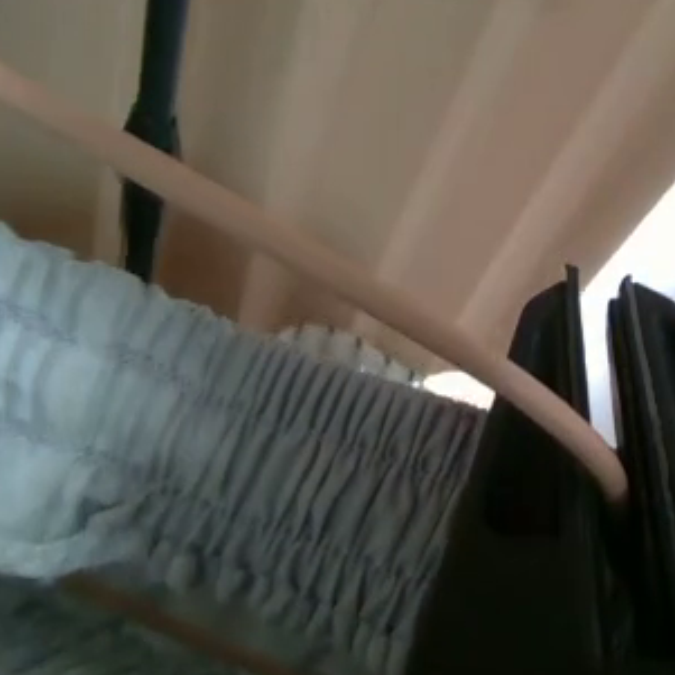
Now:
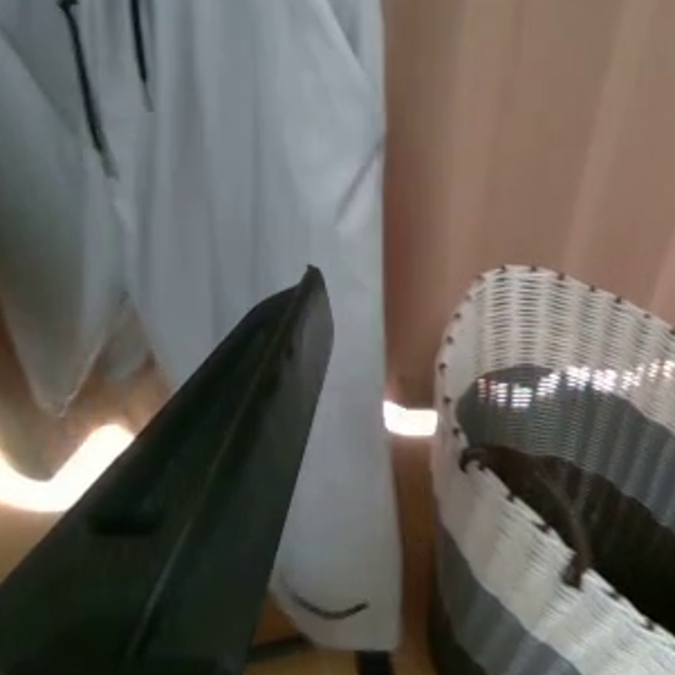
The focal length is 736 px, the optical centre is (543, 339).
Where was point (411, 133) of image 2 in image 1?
[206, 144]
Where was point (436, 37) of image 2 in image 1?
[244, 58]
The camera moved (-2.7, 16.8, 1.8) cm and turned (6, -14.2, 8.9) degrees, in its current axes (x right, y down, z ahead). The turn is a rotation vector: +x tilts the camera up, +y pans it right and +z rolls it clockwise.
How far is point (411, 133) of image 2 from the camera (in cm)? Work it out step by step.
Match in image 1: (206, 144)
Lens distortion: small
With the camera's turn undone = (206, 144) rotated by (-6, 14.2, -8.9) degrees = (394, 272)
Shift in y = 272 - 133 = 139 px
Pixels from centre = 272 - 339 = -67 px
Depth = (focal length × move down - pixels from centre × move ahead) / shift = (736 × 16.8 - (-67) × 1.8) / 139 = (12364.8 - (-120.6)) / 139 = 12485.4 / 139 = 89.8 cm
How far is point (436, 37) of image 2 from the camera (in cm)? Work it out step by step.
Match in image 1: (244, 58)
Lens distortion: small
With the camera's turn undone = (244, 58) rotated by (-6, 14.2, -8.9) degrees = (416, 190)
Shift in y = 190 - 37 = 153 px
Pixels from centre = 190 - 339 = -149 px
Depth = (focal length × move down - pixels from centre × move ahead) / shift = (736 × 16.8 - (-149) × 1.8) / 153 = (12364.8 - (-268.2)) / 153 = 12633 / 153 = 82.6 cm
